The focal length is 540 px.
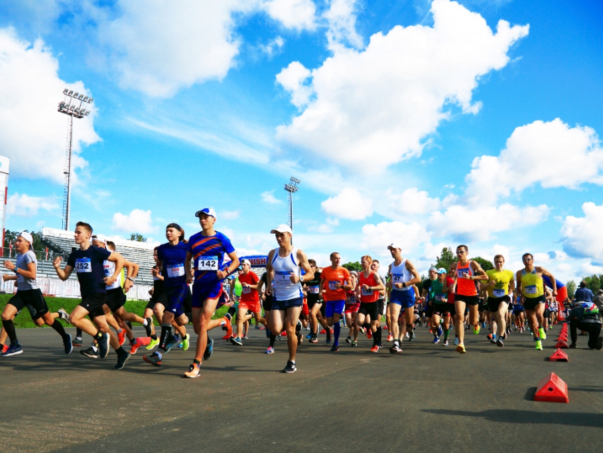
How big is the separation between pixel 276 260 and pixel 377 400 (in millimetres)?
3414

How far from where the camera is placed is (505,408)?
5.42 m

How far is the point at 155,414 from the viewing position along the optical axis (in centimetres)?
486

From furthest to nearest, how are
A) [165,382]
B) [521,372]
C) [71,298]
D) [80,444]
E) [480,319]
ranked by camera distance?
[71,298]
[480,319]
[521,372]
[165,382]
[80,444]

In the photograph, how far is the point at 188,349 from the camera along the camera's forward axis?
11462mm

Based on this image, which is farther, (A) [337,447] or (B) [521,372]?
(B) [521,372]

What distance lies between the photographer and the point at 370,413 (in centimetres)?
510

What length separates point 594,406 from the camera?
5653 millimetres

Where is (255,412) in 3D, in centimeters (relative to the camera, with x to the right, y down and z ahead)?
(-43, 173, 505)

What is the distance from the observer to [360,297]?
12779mm

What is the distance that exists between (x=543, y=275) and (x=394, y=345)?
4.64 meters

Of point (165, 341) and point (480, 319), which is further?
point (480, 319)

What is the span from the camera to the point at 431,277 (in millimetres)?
15730

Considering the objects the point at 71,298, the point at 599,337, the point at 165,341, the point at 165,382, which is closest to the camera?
the point at 165,382

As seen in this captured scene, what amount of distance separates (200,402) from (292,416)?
1.11 m

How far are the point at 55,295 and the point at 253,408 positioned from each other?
30.8 metres

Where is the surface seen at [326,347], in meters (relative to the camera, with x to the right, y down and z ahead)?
(0.62, 2.97, 13.40)

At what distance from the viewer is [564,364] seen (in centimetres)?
968

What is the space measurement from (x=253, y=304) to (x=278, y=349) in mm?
2407

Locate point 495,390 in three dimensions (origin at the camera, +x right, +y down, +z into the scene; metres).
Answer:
(2.33, 1.97, 6.53)

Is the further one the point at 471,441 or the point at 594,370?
the point at 594,370

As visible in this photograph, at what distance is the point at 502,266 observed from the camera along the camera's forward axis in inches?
536

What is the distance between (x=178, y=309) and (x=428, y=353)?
5636 millimetres
